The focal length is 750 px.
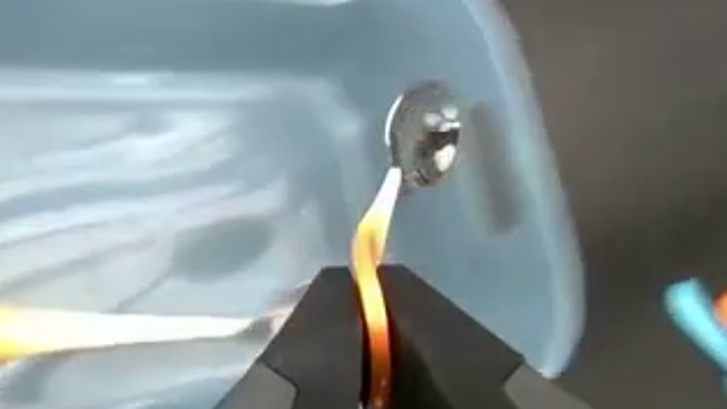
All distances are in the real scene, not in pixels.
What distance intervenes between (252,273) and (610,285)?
0.187 meters

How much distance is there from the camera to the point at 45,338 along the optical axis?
221 millimetres

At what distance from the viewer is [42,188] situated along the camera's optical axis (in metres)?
0.232

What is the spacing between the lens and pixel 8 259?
22.1 cm

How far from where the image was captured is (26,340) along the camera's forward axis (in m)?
0.217

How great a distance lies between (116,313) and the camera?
9.27 inches

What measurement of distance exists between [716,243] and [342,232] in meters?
0.242

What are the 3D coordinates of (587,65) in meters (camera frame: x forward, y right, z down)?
(0.408, 0.118, -0.074)

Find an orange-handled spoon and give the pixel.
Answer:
(425,139)

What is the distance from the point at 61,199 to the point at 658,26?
0.368m

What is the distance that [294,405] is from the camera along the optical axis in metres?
0.066

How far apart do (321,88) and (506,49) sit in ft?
0.249

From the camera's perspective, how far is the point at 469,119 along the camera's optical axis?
0.264 metres

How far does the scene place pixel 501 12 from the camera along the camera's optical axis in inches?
15.00

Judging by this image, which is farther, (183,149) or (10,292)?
(183,149)

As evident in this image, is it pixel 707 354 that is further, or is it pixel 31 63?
pixel 707 354

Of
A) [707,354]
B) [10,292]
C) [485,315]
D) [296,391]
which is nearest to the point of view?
[296,391]

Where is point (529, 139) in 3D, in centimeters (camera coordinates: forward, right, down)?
(24.7, 5.3, -2.1)
